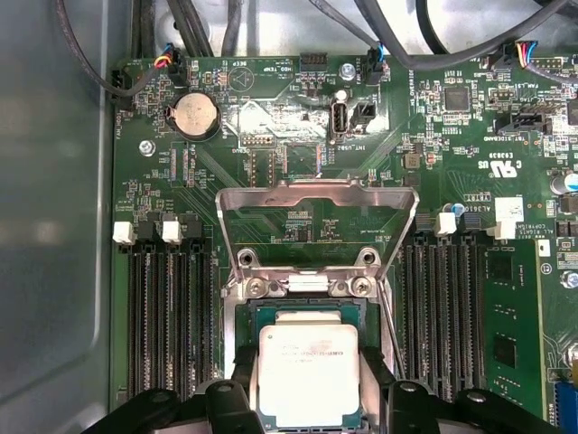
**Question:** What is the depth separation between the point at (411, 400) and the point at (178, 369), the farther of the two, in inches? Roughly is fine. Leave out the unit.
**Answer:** 2

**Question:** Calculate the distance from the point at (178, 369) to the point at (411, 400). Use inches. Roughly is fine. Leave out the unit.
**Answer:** 4

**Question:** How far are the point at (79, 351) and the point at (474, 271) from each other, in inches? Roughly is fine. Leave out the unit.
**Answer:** 7

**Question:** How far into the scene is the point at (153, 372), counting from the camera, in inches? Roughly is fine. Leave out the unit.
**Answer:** 6

